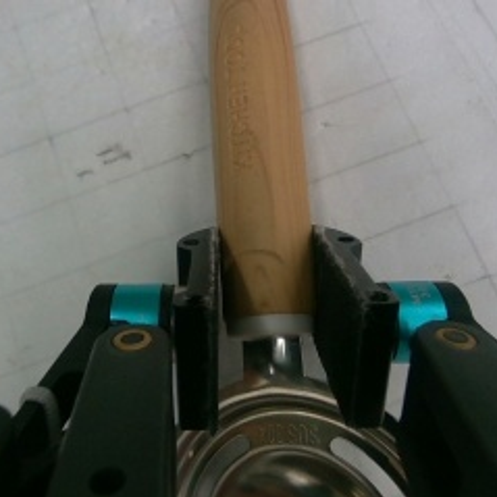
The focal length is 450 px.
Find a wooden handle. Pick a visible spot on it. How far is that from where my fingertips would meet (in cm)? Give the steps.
Where the fingertips would meet: pixel (254, 283), depth ≈ 11.2 cm
Wooden handle: pixel (256, 100), depth ≈ 9.2 cm
Forward = object depth − fingertip depth = 9.2 − 11.2 = -2.0 cm
Right of the fingertips ≈ -0.1 cm
Down from the fingertips ≈ -3.9 cm
Straight-line distance = √(forward² + right² + down²) = √((-2.0)² + (-0.1)² + (-3.9)²) = 4.4 cm
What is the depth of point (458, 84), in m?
0.122
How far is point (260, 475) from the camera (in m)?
0.088
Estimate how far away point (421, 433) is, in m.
0.065
